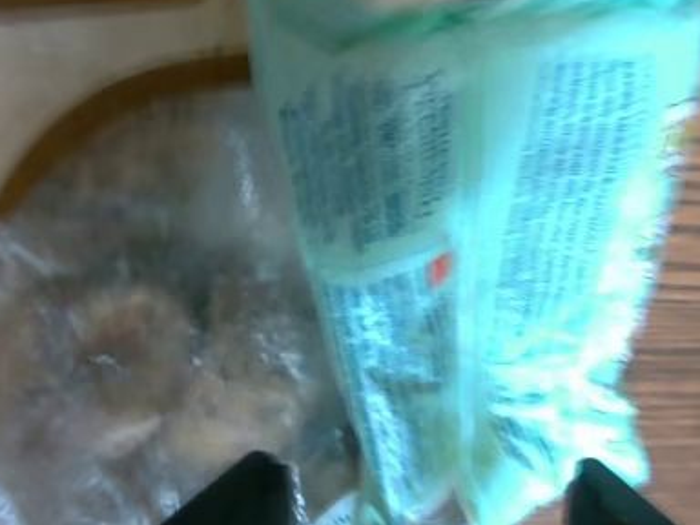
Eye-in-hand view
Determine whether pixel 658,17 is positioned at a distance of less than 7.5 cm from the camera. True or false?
False
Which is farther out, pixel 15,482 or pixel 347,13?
The farther one is pixel 15,482.
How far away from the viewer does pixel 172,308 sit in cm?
Its depth is about 13.4 cm.
